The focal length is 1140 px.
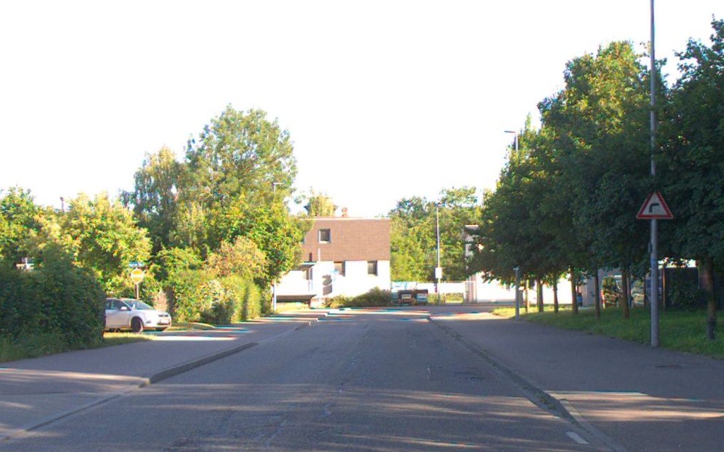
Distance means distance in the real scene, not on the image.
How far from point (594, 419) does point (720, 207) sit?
13808 mm

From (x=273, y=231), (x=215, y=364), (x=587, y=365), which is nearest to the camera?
(x=587, y=365)

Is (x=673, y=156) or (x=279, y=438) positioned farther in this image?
(x=673, y=156)

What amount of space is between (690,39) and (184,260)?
4276 centimetres

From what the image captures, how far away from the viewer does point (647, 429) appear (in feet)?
38.2

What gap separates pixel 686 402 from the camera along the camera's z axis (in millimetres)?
13636

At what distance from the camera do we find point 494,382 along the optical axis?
17.9 metres

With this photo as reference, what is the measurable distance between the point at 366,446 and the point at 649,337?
18321 mm

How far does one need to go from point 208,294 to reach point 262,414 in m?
42.6

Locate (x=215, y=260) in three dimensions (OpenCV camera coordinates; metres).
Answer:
(-7.59, 1.73, 59.78)

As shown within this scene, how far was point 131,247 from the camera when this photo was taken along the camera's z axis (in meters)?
55.3

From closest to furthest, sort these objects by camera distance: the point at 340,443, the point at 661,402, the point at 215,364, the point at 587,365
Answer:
the point at 340,443 < the point at 661,402 < the point at 587,365 < the point at 215,364

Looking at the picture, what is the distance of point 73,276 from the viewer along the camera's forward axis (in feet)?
102

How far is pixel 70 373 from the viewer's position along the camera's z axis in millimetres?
19677

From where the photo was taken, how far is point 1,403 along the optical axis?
1509 cm

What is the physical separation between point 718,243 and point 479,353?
582cm

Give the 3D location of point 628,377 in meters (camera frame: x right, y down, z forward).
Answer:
(4.01, 2.18, 16.88)

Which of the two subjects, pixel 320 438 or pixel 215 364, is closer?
pixel 320 438

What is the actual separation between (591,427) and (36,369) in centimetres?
1136

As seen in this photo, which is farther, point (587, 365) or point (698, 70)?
point (698, 70)

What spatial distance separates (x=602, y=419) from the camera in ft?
41.8

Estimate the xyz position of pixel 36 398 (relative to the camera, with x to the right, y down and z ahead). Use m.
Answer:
(-4.44, 2.26, 15.83)

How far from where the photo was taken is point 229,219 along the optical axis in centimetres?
7060
